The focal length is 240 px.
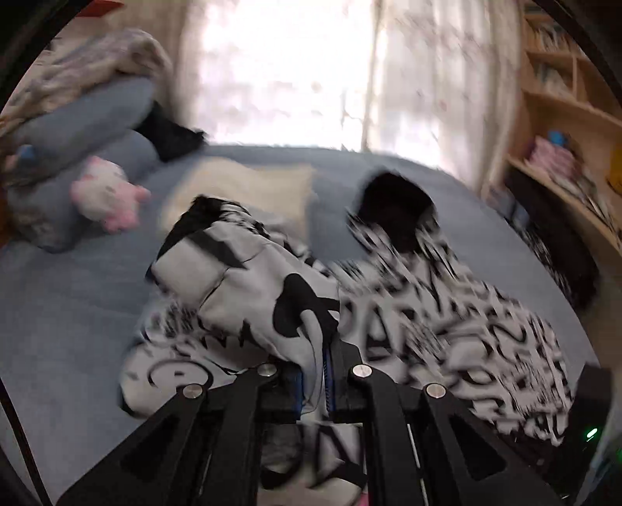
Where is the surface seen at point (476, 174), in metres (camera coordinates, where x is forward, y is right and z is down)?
(1.061, 0.962, -0.515)

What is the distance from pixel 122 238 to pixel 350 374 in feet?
1.968

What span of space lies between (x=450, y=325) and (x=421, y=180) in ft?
2.467

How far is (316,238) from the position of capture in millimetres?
507

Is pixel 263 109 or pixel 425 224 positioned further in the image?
pixel 263 109

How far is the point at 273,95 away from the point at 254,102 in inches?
4.18

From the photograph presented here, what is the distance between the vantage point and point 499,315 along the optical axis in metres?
0.358

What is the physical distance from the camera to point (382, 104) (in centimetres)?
100.4

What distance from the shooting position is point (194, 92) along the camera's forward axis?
35.89 inches

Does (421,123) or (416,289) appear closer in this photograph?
(416,289)

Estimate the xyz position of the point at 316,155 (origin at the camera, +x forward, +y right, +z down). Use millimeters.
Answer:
(988, 32, -485)

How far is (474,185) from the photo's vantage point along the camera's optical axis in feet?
3.609

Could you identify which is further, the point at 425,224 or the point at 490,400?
the point at 425,224

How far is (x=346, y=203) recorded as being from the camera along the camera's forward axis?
0.638m

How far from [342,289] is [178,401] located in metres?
0.327

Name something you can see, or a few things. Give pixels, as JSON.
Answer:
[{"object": "blue bed", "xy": [58, 311]}, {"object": "bookshelf", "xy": [564, 136]}]

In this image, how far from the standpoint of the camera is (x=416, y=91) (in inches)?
36.31

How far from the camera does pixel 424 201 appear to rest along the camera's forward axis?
0.476 meters
